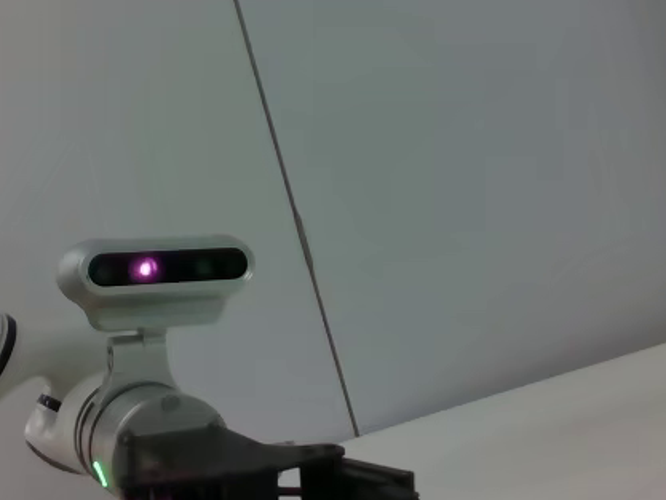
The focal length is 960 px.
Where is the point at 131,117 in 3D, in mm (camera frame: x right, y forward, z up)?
(-164, 777, 108)

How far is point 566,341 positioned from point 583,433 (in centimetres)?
15.4

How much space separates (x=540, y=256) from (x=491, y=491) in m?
0.26

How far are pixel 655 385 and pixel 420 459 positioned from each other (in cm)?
20.7

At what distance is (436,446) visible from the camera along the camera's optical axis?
78.7 cm

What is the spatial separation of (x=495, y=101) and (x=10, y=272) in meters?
0.43

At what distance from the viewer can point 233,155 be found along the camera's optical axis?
31.47 inches

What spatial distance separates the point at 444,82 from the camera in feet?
2.73

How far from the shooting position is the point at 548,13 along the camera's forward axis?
843 millimetres

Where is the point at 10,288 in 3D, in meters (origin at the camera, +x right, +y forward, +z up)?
(-0.260, 0.775, -0.031)

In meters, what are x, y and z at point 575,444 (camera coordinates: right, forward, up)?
(0.178, 0.733, -0.143)

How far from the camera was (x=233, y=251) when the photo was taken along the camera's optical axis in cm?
55.8

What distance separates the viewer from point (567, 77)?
85.6cm

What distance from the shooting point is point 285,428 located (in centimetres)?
83.9

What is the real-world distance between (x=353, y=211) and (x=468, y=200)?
0.10 meters

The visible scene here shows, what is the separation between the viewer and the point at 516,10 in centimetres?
83.6

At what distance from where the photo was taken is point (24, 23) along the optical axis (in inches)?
29.52

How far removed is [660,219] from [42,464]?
1.905 feet
